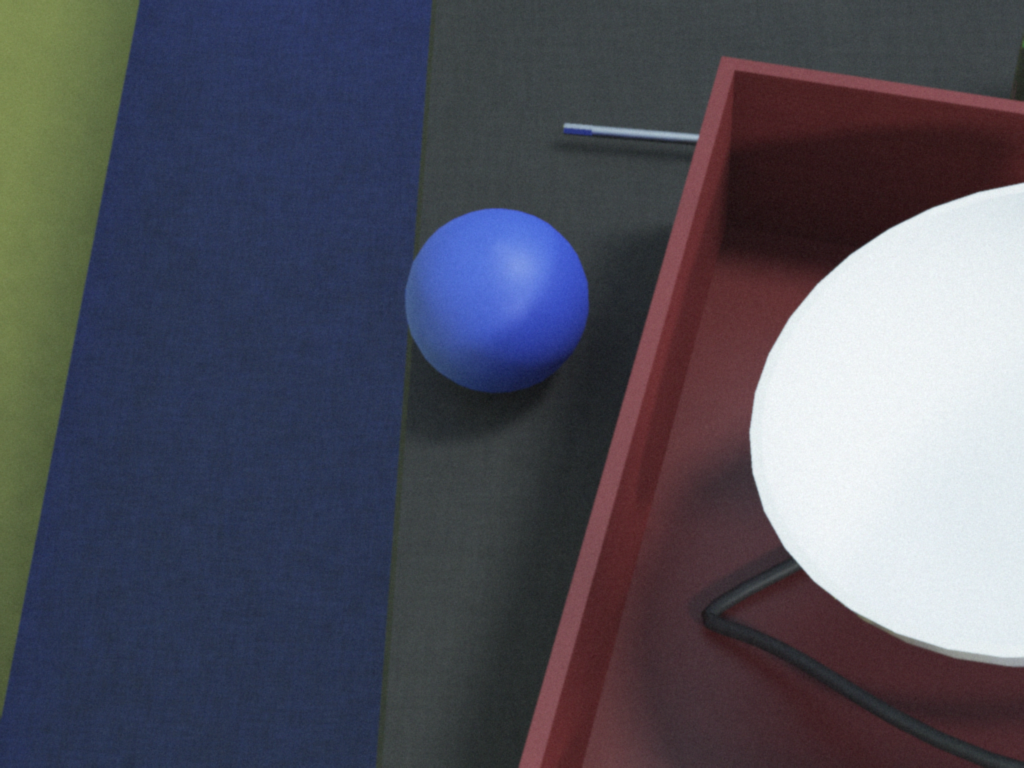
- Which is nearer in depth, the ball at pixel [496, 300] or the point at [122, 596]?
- the ball at pixel [496, 300]
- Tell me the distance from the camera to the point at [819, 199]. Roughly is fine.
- 27in
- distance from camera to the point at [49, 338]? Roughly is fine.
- 61in
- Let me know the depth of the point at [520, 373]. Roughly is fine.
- 25in
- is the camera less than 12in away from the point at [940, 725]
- no
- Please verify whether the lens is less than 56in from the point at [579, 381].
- yes
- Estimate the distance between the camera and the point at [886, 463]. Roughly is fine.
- 23in
